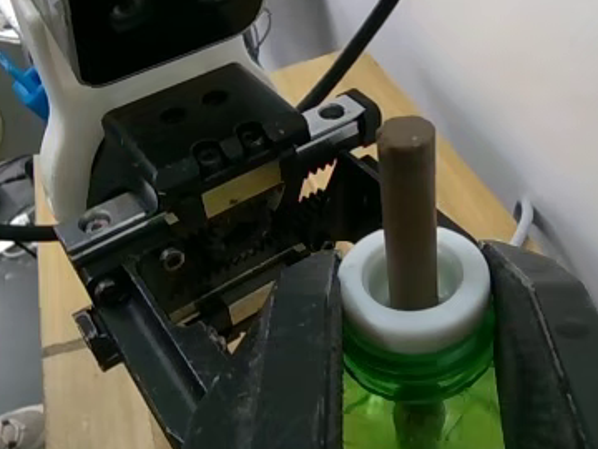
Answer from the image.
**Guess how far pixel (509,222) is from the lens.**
420 millimetres

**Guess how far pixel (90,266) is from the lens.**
134 millimetres

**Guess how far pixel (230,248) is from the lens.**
151 millimetres

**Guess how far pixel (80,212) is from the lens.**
157 millimetres

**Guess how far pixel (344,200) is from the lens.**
162 millimetres

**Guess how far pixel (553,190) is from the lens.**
406 millimetres

